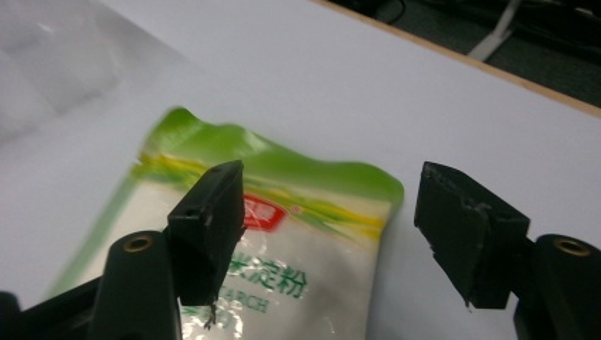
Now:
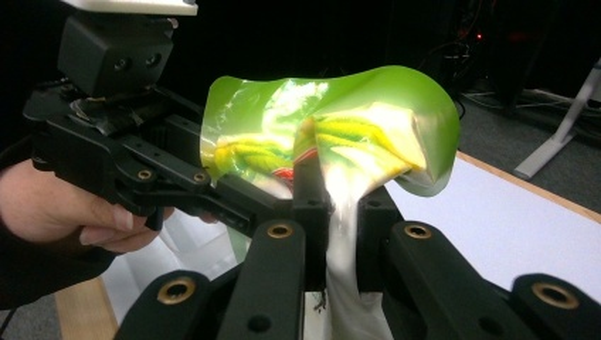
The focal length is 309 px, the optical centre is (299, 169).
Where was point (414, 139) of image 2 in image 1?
out of view
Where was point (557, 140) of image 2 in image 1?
[497, 36]
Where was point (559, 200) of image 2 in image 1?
[488, 69]
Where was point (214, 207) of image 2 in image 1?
moved
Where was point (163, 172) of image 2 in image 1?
moved
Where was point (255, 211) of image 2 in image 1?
moved
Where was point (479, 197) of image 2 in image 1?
[370, 70]
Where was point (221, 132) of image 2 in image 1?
moved
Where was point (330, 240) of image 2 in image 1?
moved
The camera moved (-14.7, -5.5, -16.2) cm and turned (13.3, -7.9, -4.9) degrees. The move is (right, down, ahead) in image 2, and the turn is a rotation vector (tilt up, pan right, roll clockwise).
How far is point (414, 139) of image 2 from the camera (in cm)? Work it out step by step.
Match in image 1: out of view, so can't triangulate
Depth ≈ 10.1 cm
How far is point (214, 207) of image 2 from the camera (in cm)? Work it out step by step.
Match in image 1: it moved, so can't triangulate
Depth ≈ 14.0 cm
